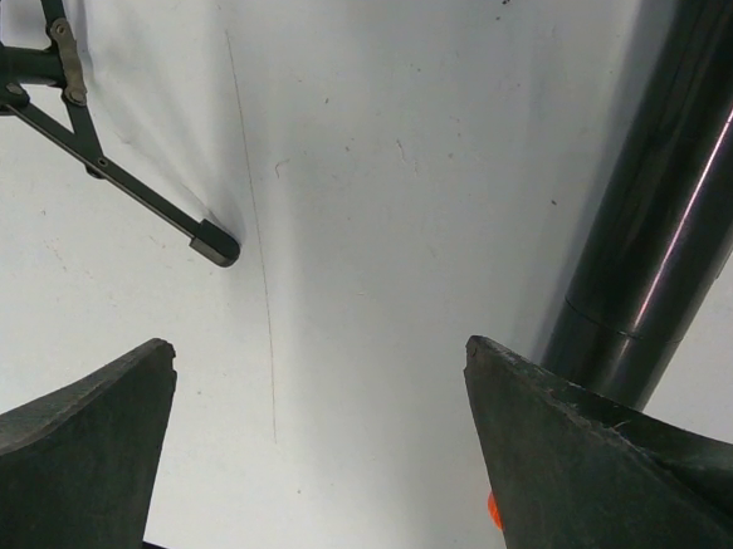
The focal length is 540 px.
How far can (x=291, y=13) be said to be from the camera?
204mm

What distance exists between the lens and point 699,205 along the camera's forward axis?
0.493ft

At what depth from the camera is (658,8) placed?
0.554 ft

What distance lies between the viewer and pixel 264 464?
0.271m

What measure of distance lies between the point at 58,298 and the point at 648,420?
0.294 metres

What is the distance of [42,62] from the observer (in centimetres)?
21.3

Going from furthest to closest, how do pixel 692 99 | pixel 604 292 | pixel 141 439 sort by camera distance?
1. pixel 604 292
2. pixel 692 99
3. pixel 141 439

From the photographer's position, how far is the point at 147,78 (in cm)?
23.2

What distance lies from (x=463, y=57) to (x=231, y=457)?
219mm

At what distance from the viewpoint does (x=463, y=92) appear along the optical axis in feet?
0.632

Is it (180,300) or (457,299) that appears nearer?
(457,299)

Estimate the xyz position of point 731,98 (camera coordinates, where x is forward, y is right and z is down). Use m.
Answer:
(0.141, 0.089, -0.043)

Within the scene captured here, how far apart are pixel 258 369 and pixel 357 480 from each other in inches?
2.78

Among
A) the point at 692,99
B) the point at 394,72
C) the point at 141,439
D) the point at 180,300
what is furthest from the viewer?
the point at 180,300

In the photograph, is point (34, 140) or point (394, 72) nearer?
point (394, 72)

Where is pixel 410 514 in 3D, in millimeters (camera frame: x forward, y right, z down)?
(250, 20, 111)

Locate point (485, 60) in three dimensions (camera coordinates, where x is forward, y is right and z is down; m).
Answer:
(0.188, 0.040, -0.072)

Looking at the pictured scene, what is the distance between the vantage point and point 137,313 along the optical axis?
272 mm

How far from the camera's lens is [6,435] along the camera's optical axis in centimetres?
7.5

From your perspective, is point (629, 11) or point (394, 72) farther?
point (394, 72)

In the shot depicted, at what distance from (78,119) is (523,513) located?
22.1cm

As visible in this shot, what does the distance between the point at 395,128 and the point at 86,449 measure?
15.4 cm
